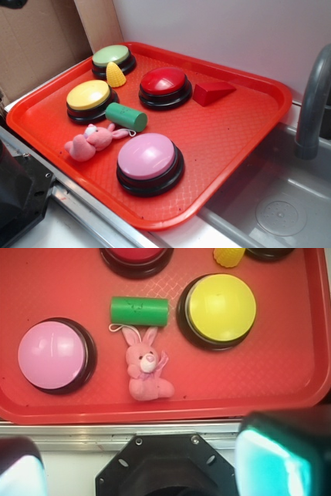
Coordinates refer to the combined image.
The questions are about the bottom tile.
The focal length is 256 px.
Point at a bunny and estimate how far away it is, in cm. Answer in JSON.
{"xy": [146, 367], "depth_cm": 26.6}
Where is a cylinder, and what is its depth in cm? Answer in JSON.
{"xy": [139, 312], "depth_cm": 27.1}
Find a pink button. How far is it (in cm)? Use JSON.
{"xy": [52, 355], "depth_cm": 26.1}
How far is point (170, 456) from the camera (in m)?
0.261
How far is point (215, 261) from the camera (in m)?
0.302
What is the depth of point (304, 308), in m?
0.303
